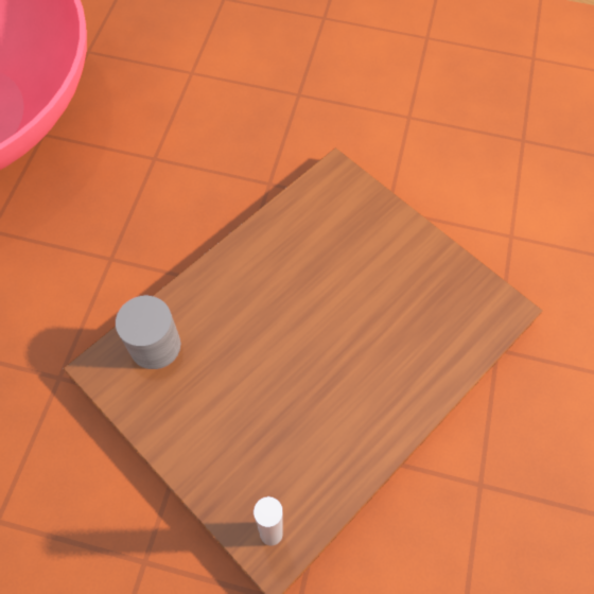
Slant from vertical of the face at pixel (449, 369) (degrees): 90
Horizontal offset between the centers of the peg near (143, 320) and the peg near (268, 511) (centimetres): 8.9
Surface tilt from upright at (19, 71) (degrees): 57
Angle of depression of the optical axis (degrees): 64
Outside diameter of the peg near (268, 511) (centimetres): 0.8
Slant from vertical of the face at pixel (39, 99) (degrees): 54
